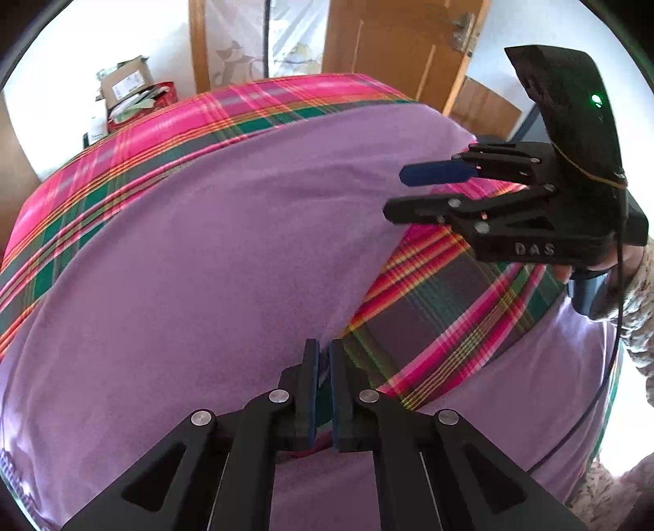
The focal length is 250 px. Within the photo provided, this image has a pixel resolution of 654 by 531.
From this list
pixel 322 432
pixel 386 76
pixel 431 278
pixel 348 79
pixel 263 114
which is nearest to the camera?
pixel 322 432

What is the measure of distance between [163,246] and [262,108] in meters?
0.240

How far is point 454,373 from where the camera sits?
14.0 centimetres

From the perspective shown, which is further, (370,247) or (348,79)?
(348,79)

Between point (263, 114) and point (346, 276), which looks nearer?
point (346, 276)

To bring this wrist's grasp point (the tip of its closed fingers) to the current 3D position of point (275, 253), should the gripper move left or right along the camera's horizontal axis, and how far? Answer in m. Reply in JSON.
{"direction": "left", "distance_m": 0.032}

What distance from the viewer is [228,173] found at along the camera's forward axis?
191 millimetres

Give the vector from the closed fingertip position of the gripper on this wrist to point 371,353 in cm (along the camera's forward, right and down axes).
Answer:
(1.1, 2.7, 0.8)

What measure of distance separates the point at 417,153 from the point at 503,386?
0.826 ft

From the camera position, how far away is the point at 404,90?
0.827 metres

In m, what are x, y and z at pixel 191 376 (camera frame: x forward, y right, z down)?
(0.118, -0.074, 0.053)

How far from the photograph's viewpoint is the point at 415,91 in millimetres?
795

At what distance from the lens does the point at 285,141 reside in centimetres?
22.0

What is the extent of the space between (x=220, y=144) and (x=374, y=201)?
0.175 meters

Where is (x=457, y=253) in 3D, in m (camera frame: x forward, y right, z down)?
(0.188, 0.108, -0.023)

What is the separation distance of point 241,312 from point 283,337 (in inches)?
1.13

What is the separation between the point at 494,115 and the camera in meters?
0.645

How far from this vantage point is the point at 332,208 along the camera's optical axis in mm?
185

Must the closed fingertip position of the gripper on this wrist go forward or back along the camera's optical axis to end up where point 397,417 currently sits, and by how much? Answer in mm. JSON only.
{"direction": "back", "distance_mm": 63}

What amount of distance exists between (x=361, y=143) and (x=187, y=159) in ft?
0.600

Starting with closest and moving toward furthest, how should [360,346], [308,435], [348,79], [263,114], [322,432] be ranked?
[308,435] < [322,432] < [360,346] < [263,114] < [348,79]

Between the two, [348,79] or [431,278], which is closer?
[431,278]

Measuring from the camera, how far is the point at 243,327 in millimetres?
135

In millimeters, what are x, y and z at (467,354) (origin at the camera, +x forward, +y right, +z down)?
(147, 96, 50)

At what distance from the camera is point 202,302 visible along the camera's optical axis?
0.138m

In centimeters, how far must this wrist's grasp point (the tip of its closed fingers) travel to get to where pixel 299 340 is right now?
1.6
